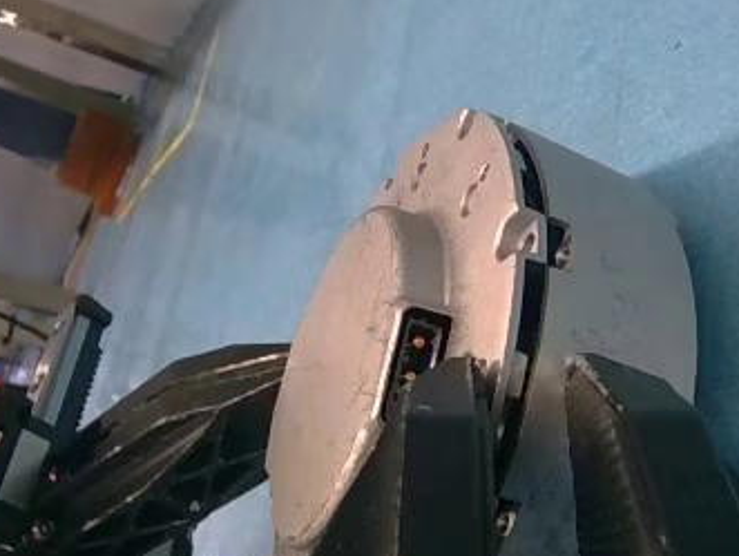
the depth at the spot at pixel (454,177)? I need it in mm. 132mm
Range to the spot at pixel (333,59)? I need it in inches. 16.4in
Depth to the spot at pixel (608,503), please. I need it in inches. 3.1in
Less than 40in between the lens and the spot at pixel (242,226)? Yes
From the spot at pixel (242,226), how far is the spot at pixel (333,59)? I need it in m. 0.120m
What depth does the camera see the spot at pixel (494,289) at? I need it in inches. 4.2in
